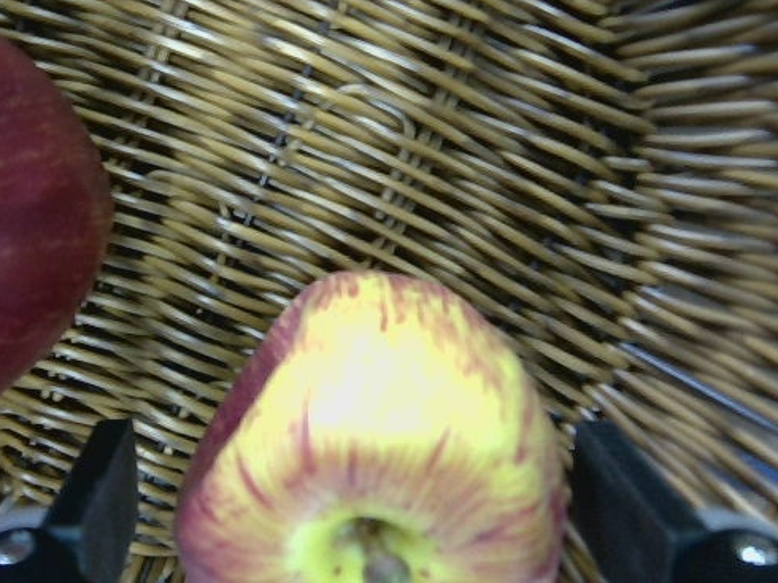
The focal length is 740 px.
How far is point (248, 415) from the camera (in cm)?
12.8
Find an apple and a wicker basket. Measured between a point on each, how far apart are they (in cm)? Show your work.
Apple: at (378, 447), depth ≈ 11.4 cm
Wicker basket: at (470, 57), depth ≈ 17.1 cm
Difference in the image plane ≈ 7.6 cm
Depth difference = 17.1 - 11.4 = 5.7 cm
Straight-line distance = √(difference in the image plane² + depth difference²) = √(7.6² + 5.7²) = 9.5 cm
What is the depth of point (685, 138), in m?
0.162
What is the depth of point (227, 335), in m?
0.189
